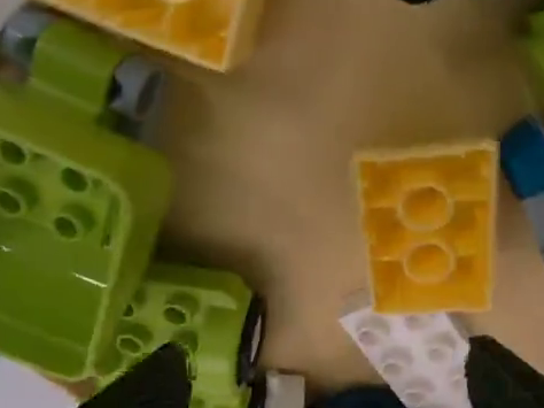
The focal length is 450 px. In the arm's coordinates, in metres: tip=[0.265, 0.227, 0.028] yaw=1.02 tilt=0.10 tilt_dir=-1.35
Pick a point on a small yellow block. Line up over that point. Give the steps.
Small yellow block: pixel (426, 229)
Spot straight below the gripper: (340, 221)
Offset right in the image ~ 0.023 m
Offset up in the image ~ 0.012 m
Image right, in the arm's axes = (cos(yaw), sin(yaw)) = (cos(1.02), sin(1.02)) = (0.523, 0.852)
Image up, in the arm's axes = (-sin(yaw), cos(yaw)) = (-0.852, 0.523)
Move = offset right * image right + offset up * image up = 0.023 * (0.523, 0.852) + 0.012 * (-0.852, 0.523) = (0.002, 0.026) m
Target = tip + move = (0.265, 0.227) + (0.002, 0.026) = (0.267, 0.253) m
Length of the move = sqrt(0.002**2 + 0.026**2) = 0.026 m
Lined up before moving (within 0.02 m)? 0.026 >= 0.02, so no
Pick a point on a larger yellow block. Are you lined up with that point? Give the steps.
Larger yellow block: pixel (231, 17)
Spot straight below the gripper: (340, 221)
Offset right in the image ~ -0.024 m
Offset up in the image ~ 0.063 m
Image right, in the arm's axes = (cos(yaw), sin(yaw)) = (cos(1.02), sin(1.02)) = (0.523, 0.852)
Image up, in the arm's axes = (-sin(yaw), cos(yaw)) = (-0.852, 0.523)
Move = offset right * image right + offset up * image up = -0.024 * (0.523, 0.852) + 0.063 * (-0.852, 0.523) = (-0.066, 0.013) m
Target = tip + move = (0.265, 0.227) + (-0.066, 0.013) = (0.199, 0.240) m
Length of the move = sqrt((-0.066)**2 + 0.013**2) = 0.067 m
Lined up (within 0.02 m)? 0.067 >= 0.02, so no
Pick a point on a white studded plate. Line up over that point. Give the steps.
White studded plate: pixel (414, 370)
Spot straight below the gripper: (340, 221)
Offset right in the image ~ 0.027 m
Offset up in the image ~ -0.054 m
Image right, in the arm's axes = (cos(yaw), sin(yaw)) = (cos(1.02), sin(1.02)) = (0.523, 0.852)
Image up, in the arm's axes = (-sin(yaw), cos(yaw)) = (-0.852, 0.523)
Move = offset right * image right + offset up * image up = 0.027 * (0.523, 0.852) + (-0.054) * (-0.852, 0.523) = (0.060, -0.005) m
Target = tip + move = (0.265, 0.227) + (0.060, -0.005) = (0.325, 0.222) m
Length of the move = sqrt(0.060**2 + (-0.005)**2) = 0.060 m
Lined up before moving (within 0.02 m)? 0.060 >= 0.02, so no
